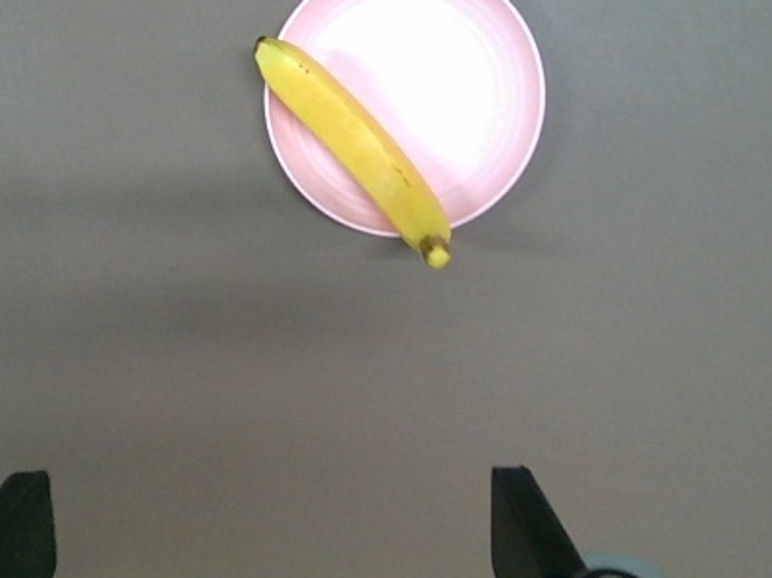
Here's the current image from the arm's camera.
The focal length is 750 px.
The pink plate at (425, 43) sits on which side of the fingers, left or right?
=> Right, as far as I can tell.
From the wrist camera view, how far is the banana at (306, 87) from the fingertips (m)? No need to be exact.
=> About 0.37 m from the banana.
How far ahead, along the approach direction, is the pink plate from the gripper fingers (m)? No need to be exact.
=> About 0.39 m along the axis.
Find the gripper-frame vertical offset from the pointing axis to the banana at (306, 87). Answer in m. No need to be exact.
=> Go 0.10 m up.
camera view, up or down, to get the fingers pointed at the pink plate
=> Needs to go up.
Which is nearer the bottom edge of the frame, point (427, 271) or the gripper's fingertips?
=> The gripper's fingertips are nearer the bottom of the frame than point (427, 271).
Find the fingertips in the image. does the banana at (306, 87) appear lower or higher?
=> The banana at (306, 87) is higher in the image.
